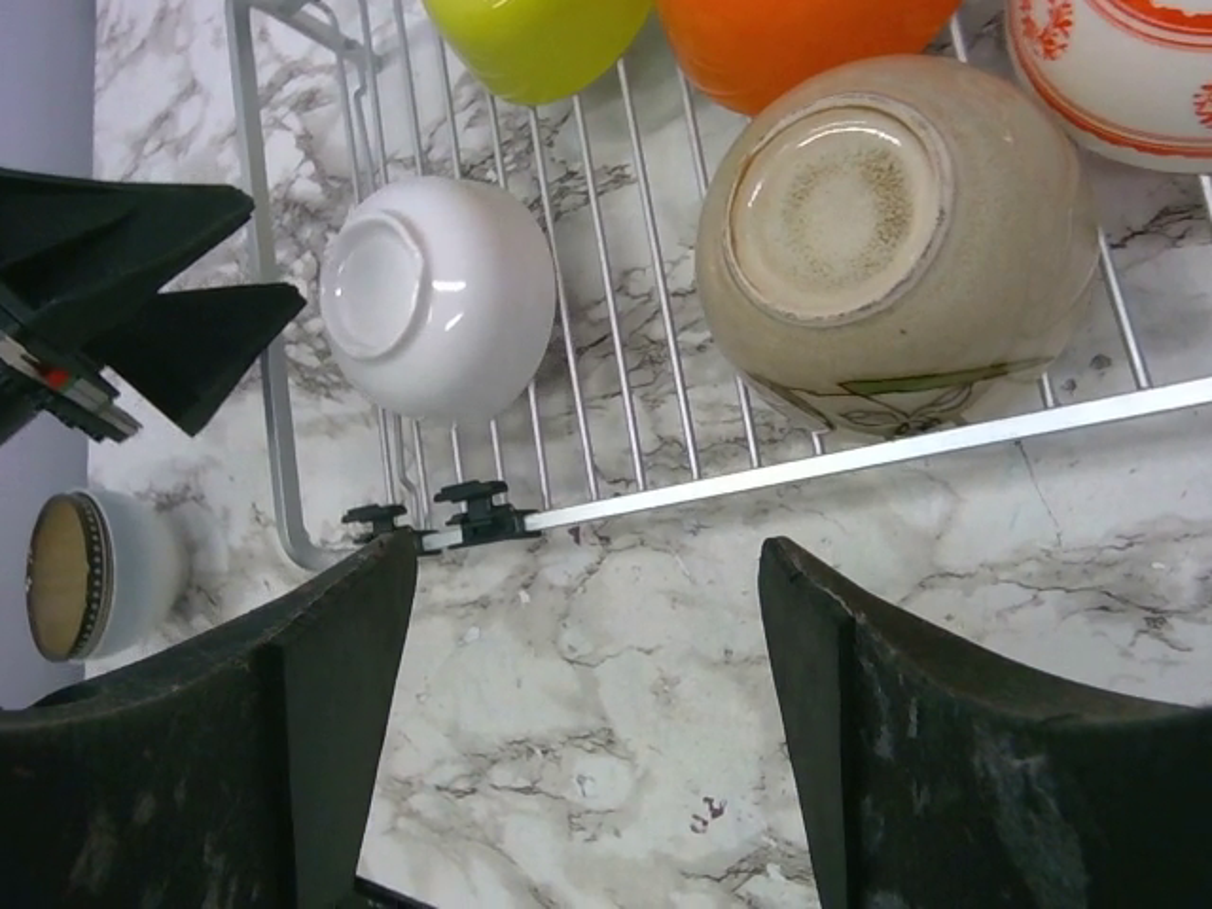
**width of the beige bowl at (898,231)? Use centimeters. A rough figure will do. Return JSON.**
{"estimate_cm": 11}

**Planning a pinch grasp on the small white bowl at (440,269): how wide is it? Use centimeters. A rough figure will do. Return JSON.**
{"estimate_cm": 10}

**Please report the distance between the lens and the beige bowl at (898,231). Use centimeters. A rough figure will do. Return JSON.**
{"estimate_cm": 18}

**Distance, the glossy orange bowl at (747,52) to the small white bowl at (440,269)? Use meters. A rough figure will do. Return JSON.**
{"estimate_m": 0.13}

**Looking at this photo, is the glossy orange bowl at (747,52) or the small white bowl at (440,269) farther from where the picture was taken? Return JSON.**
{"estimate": "small white bowl"}

